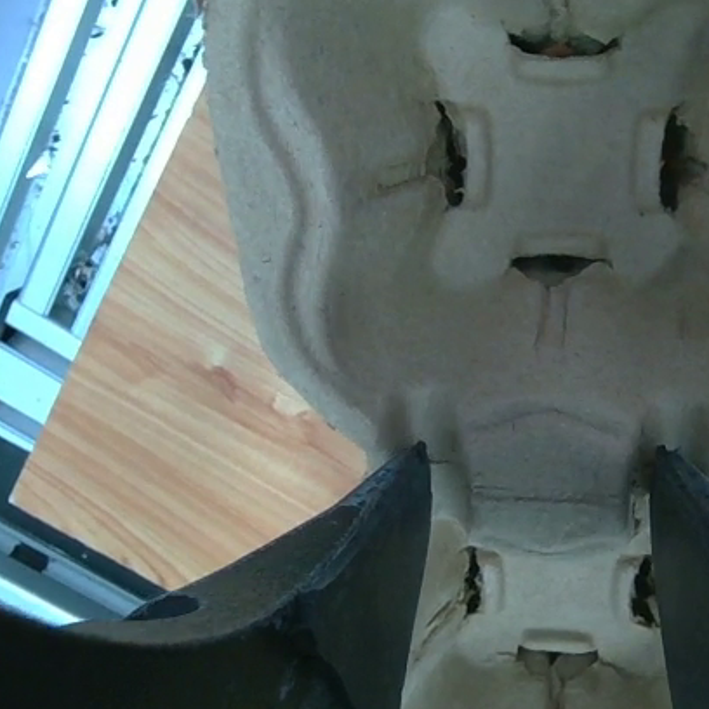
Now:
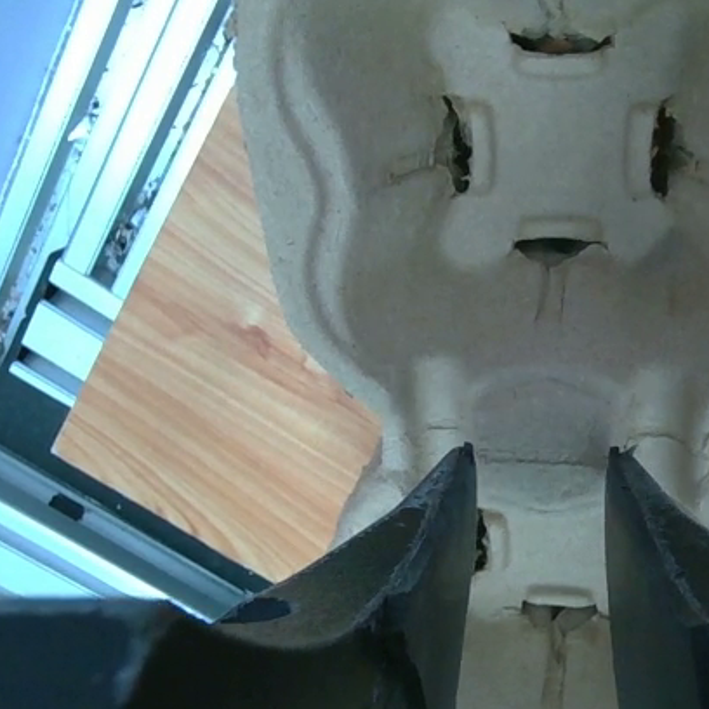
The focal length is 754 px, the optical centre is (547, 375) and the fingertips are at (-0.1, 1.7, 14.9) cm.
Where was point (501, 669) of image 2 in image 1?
out of view
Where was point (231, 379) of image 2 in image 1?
[197, 423]
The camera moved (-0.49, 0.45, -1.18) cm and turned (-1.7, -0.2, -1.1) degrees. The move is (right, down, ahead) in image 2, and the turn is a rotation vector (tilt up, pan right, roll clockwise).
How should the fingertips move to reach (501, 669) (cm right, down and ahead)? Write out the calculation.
Match in image 1: out of view, so can't triangulate
Estimated depth ≈ 19.1 cm
Right of the camera = (x − centre x) × depth ÷ focal length = (501 − 547) × 19.1 ÷ 754 = -1.2 cm
Down from the camera = (y − centre y) × depth ÷ focal length = (669 − 375) × 19.1 ÷ 754 = 7.4 cm
From the fingertips = (right, down, depth) − fingertips = (-1.2, 7.4, 19.1) − (-0.1, 1.7, 14.9) = (-1.1, 5.7, 4.2) cm
Would the fingertips close on that exact spot? no
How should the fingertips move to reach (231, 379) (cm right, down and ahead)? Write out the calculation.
Match in image 1: (197, 423)
Lens distortion: small
Corrected for the turn = (197, 423) rotated by (1.7, 0.2, 1.1) degrees = (200, 394)
Disparity in x = 200 − 231 = -31 px
Pixels from centre = 200 − 547 = -347 px
Depth = (focal length × move right − pixels from centre × move ahead) ÷ disparity = (754 × (-0.49) − (-347) × (-1.18)) ÷ (-31) = (-369.46 − 409.46) ÷ (-31) = -778.92 ÷ (-31) = 25.1 cm
Right of the camera = (x − centre x) × depth ÷ focal length = (231 − 547) × 25.1 ÷ 754 = -10.5 cm
Down from the camera = (y − centre y) × depth ÷ focal length = (379 − 375) × 25.1 ÷ 754 = 0.1 cm
From the fingertips = (right, down, depth) − fingertips = (-10.5, 0.1, 25.1) − (-0.1, 1.7, 14.9) = (-10.4, -1.6, 10.2) cm
Would the fingertips close on that exact spot? no
